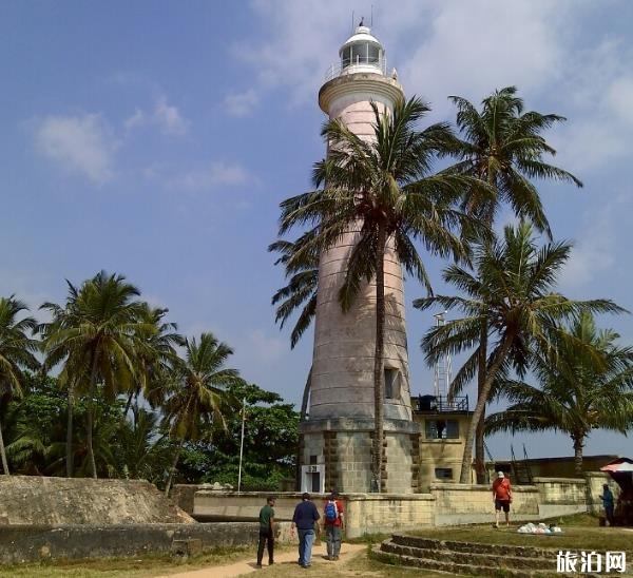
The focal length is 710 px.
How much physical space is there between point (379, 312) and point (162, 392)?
18.8m

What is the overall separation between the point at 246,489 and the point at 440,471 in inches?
438

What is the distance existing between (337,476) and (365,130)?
12941 millimetres

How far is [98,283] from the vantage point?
31953mm

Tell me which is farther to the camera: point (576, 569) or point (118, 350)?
point (118, 350)

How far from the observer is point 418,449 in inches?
987

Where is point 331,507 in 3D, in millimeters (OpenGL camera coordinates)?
(324, -4643, -15039)

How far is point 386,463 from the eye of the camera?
2391 centimetres

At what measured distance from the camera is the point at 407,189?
23688 mm

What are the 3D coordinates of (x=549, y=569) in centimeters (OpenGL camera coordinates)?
(370, -445, -1127)

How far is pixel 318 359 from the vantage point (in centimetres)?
2591

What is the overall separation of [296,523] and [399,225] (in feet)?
42.6

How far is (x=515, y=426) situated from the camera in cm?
2966

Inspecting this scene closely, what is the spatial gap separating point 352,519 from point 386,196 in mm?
10306

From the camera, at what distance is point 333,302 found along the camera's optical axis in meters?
25.9

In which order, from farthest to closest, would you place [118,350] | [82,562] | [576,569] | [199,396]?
[199,396], [118,350], [82,562], [576,569]

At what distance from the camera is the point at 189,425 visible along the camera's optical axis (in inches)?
1432

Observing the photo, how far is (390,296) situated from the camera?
26.2 metres

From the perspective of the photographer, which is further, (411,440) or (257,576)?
(411,440)

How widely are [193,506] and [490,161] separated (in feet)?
57.0

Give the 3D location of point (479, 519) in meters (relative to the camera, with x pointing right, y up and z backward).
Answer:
(4.81, -6.81, -20.94)

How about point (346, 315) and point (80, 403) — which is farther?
point (80, 403)

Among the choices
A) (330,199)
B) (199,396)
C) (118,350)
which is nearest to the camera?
(330,199)
